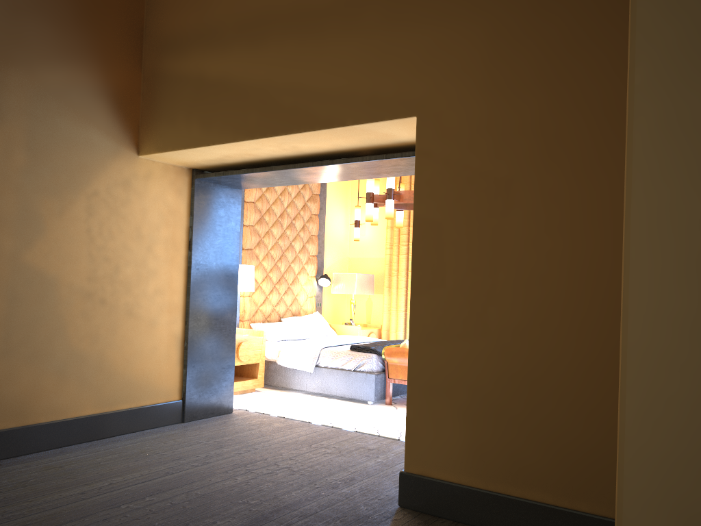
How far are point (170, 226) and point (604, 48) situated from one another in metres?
3.58

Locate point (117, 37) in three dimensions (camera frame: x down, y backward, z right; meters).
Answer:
(-1.83, -4.65, -1.79)

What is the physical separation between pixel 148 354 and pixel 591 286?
3520 mm

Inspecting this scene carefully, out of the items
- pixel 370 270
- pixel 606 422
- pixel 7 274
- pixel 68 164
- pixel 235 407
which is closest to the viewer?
pixel 606 422

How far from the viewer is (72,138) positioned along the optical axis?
4.37 meters

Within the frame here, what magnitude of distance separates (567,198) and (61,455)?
3.63 meters

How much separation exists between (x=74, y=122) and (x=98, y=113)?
22cm

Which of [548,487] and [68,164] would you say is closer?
[548,487]

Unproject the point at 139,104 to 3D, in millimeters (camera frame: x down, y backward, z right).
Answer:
(-1364, -4836, -1677)

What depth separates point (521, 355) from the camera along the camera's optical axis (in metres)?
3.06

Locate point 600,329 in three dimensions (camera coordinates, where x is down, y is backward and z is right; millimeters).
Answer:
(254, -2859, 1176)

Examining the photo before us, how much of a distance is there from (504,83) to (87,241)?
3131mm

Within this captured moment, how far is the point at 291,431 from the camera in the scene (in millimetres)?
5058

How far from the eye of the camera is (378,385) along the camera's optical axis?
6313 millimetres

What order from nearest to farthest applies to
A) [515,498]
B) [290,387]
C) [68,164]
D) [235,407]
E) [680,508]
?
[680,508], [515,498], [68,164], [235,407], [290,387]

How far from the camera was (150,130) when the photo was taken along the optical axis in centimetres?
476

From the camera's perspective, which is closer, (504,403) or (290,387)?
(504,403)

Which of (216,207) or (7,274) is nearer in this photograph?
(7,274)

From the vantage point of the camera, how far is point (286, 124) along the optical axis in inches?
157

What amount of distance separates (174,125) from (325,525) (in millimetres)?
3097

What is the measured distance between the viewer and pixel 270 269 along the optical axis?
7837 mm

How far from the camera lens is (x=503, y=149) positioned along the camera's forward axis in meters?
3.16

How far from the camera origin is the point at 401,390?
22.0ft
